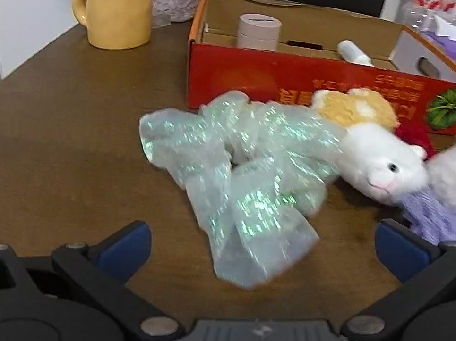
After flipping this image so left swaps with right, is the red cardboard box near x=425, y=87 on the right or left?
left
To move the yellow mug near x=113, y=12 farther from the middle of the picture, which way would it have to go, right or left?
left
